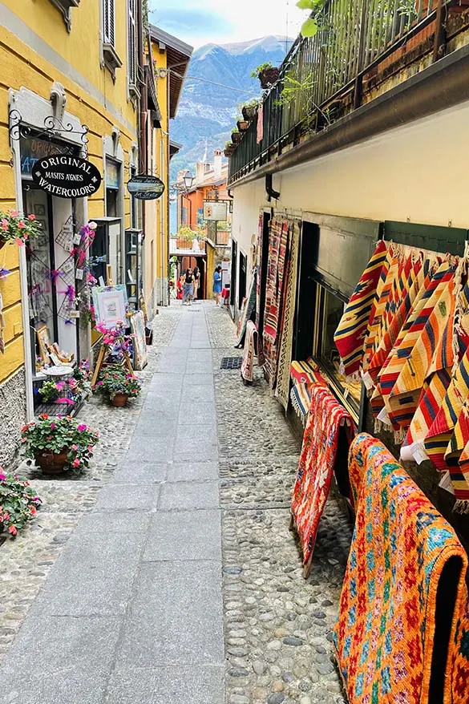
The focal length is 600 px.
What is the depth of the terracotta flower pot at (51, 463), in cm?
571.9
